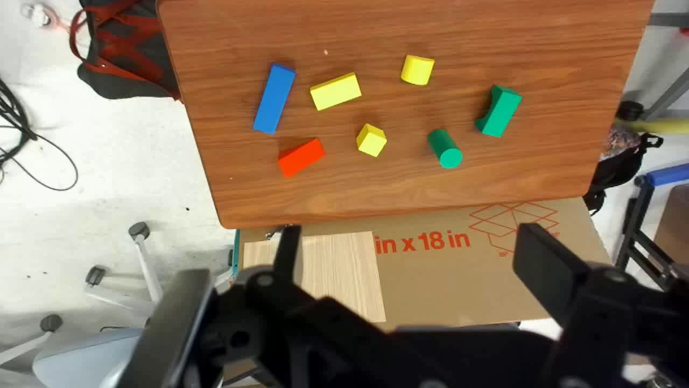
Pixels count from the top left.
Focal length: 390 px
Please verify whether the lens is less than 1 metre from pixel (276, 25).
yes
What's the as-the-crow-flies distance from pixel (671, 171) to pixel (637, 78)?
around 0.417 metres
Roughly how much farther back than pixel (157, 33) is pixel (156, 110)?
around 0.388 metres
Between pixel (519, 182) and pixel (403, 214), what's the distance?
around 0.189 metres
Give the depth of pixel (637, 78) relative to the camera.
around 1.329 metres
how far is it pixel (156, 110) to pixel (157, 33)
around 0.443 metres
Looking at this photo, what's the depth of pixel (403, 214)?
around 0.663 metres
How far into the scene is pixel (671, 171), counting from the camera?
around 1.485 metres
